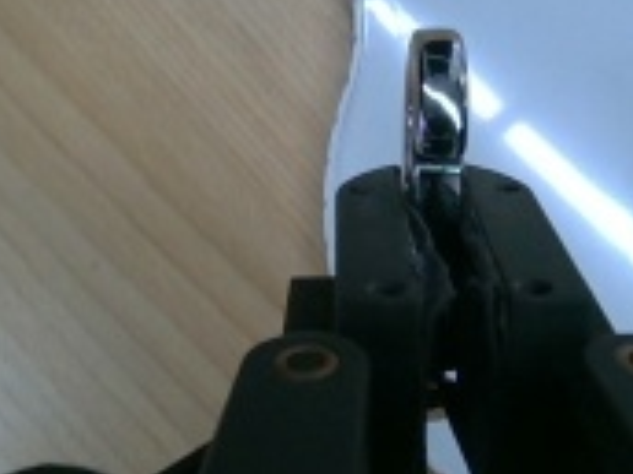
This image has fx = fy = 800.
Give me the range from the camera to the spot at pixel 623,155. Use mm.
Roughly 187 mm.

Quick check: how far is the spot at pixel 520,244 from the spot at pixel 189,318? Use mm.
Roughly 132 mm.

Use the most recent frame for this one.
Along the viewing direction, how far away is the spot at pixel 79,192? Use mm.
Roughly 210 mm.

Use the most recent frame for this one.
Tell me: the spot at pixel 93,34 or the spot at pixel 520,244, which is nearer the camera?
The spot at pixel 520,244.

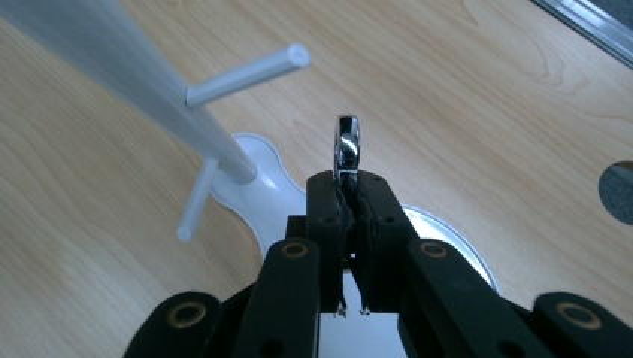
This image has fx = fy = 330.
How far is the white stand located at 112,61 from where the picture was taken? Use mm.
Roughly 83 mm.

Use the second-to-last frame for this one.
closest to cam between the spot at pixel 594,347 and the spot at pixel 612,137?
The spot at pixel 594,347.

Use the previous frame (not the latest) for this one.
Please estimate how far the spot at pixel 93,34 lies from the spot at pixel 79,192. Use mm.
Roughly 42 mm.

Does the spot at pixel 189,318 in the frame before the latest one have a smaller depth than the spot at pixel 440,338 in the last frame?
No.

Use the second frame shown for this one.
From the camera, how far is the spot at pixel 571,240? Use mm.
Roughly 236 mm.

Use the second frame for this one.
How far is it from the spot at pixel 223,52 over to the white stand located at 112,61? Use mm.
Roughly 209 mm.

